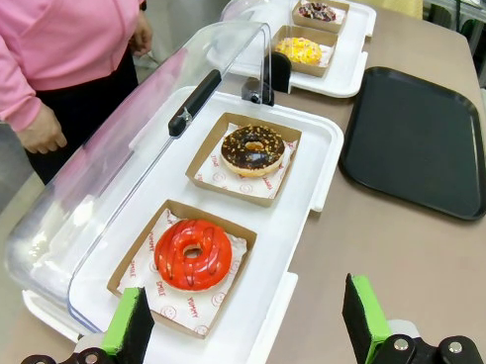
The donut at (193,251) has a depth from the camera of 42.6 cm.
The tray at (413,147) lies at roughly 55.6 cm from the camera.
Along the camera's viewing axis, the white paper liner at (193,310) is 40.3 cm out.
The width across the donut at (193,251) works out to 9.0 cm.
